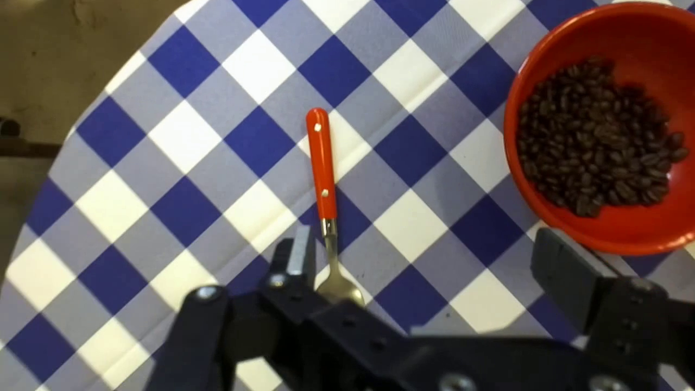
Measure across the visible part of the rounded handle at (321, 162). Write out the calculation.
True span: about 8.4 cm
Edges: (315, 108), (329, 218)
Span in pixels = sqrt((329 - 315)^2 + (218 - 108)^2) = 111 px
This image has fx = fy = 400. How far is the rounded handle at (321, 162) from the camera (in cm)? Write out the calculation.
Depth = focal length * true span / span in pixels = 400 * 8.4 / 111 = 30.3 cm
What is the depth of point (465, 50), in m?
0.308
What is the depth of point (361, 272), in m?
0.314
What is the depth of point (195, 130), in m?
0.315
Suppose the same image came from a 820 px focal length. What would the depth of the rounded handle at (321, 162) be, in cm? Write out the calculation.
Depth = focal length * true span / span in pixels = 820 * 8.4 / 111 = 62.1 cm
